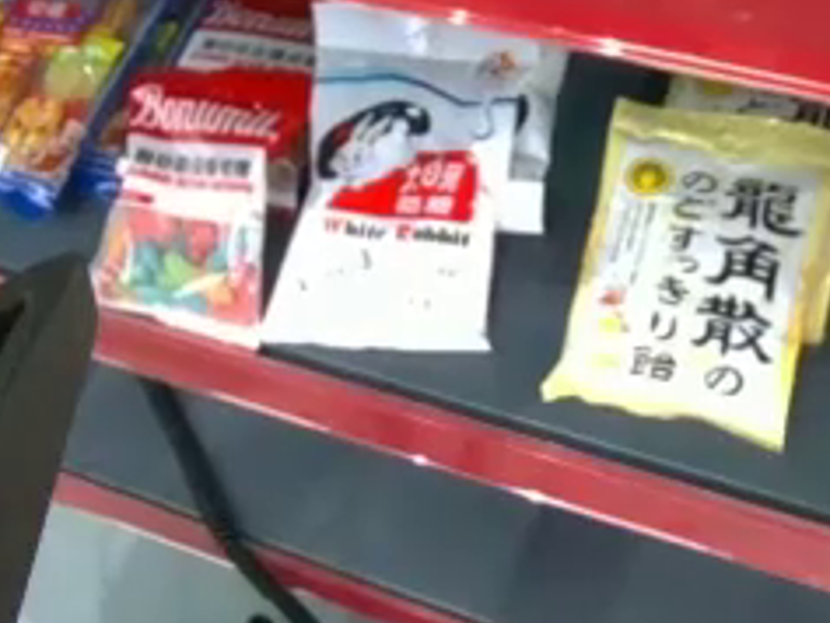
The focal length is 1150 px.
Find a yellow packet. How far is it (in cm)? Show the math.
Pixel: (719, 222)
Opposite edges: (589, 239), (806, 295)
Size in the image = sqrt((806 - 589)**2 + (295 - 239)**2) = 224 px
Actual size ~ 12.4 cm
Depth = focal length * actual size / size in the image = 1150 * 12.4 / 224 = 63.7 cm
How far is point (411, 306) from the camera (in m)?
0.666
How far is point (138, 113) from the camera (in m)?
0.734
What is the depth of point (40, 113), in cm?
75.5
